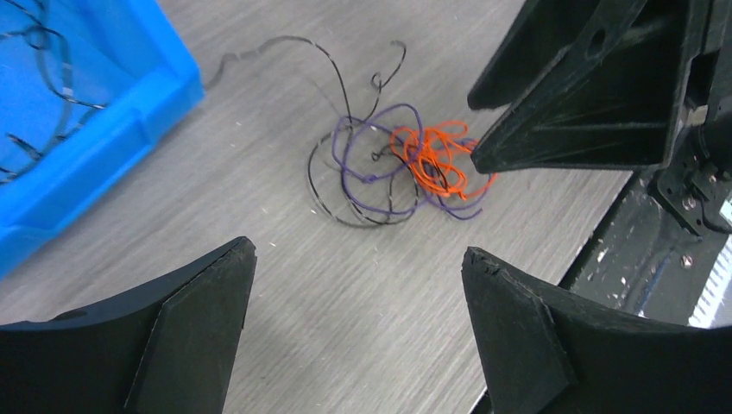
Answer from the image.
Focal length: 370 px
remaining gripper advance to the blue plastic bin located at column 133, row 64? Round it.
12 cm in the pointing direction.
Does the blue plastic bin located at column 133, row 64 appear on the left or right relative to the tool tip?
Left, no doubt.
